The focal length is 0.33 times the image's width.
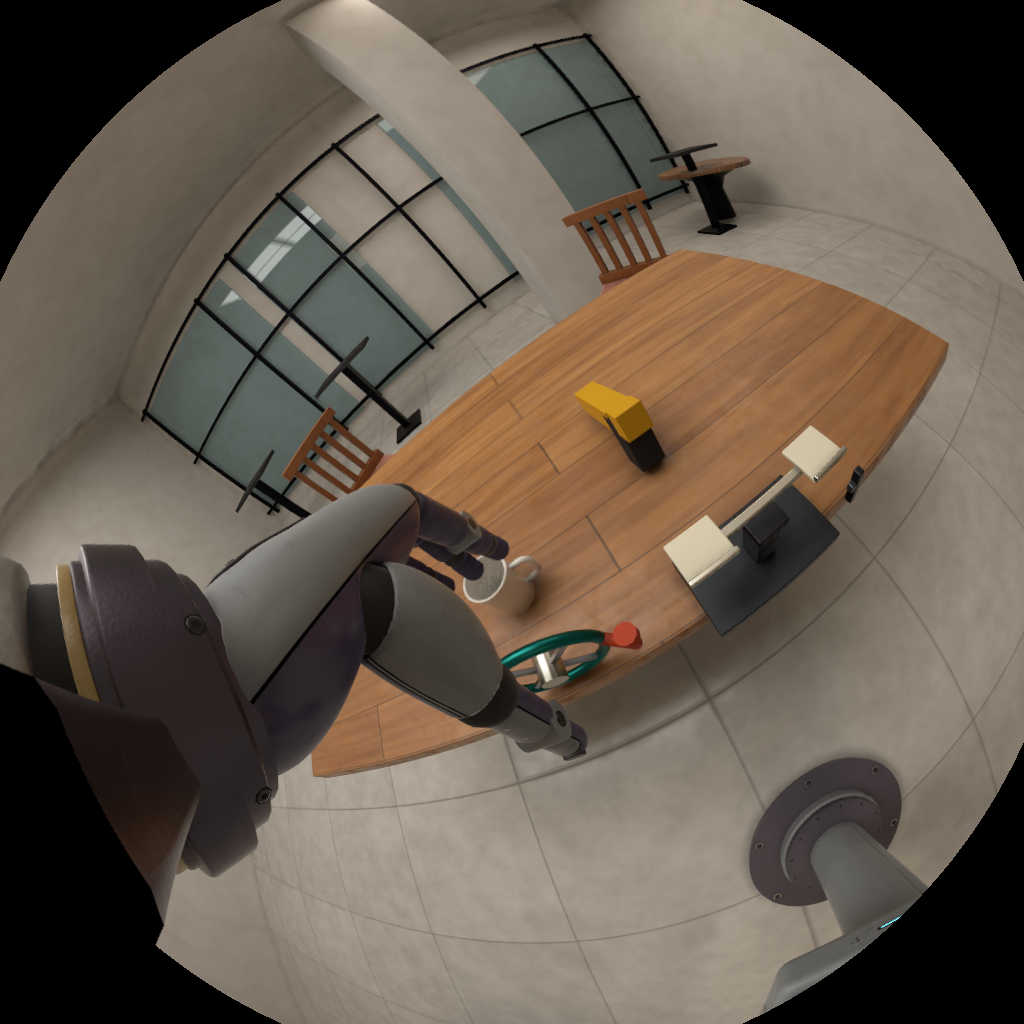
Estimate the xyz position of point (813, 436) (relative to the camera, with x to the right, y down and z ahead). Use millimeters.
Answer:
(340, -85, 267)

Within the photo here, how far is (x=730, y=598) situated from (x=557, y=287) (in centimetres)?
268.3

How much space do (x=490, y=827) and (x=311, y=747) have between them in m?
1.57

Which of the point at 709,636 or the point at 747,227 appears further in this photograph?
the point at 747,227

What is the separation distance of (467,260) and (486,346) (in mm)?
1366

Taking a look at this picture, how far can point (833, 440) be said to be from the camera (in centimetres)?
36.2

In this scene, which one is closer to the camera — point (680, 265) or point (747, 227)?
point (680, 265)

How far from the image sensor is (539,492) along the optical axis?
688 millimetres

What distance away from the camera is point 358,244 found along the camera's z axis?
2.95 m

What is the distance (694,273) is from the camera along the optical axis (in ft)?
2.62

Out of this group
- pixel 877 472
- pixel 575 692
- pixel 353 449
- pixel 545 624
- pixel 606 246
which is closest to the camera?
pixel 575 692

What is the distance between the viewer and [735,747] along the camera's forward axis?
0.73m

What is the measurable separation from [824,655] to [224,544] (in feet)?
20.32

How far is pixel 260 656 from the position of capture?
4.2cm

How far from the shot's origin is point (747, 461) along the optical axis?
0.45 meters

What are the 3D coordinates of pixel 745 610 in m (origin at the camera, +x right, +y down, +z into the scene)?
(0.291, 0.123, 0.340)

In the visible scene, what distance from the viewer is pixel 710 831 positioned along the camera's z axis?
59.4 cm

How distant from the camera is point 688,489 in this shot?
495mm

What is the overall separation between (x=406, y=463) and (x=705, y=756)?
143.7 cm

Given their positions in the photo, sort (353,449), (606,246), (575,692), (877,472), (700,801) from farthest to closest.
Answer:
(353,449)
(606,246)
(877,472)
(700,801)
(575,692)

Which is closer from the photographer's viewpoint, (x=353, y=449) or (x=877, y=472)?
(x=877, y=472)

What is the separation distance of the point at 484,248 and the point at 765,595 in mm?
4736

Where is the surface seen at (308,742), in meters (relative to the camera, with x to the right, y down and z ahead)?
(-0.040, 0.045, 0.047)
